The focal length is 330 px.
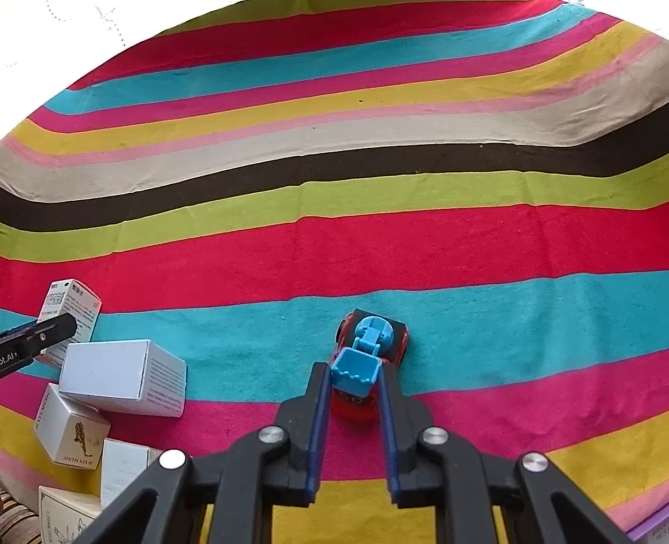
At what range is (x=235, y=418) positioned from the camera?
0.543ft

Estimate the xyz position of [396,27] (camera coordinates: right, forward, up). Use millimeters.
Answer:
(80, 365, 348)

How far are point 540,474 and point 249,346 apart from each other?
0.548ft

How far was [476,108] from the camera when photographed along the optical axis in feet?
0.978

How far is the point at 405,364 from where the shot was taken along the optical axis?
165 mm

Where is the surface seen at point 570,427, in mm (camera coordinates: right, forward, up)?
(122, 125, -80)

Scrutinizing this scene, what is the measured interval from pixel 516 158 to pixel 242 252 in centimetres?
24.5

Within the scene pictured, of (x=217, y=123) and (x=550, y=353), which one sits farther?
(x=217, y=123)

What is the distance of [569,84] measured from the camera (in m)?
0.250

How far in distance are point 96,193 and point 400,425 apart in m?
0.418

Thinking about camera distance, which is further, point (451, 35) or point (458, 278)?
point (451, 35)

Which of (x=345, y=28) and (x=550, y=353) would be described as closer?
(x=550, y=353)

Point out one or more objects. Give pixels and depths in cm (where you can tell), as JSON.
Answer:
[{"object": "striped cloth", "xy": [351, 232], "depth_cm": 22.7}, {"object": "striped cushion", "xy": [24, 537]}]

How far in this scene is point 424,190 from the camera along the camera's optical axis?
240mm

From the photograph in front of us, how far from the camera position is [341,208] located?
24.2 cm

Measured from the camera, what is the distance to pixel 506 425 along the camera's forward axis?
13.6cm

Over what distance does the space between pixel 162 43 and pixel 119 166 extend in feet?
0.740

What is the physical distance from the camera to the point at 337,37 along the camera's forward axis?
38.2 centimetres
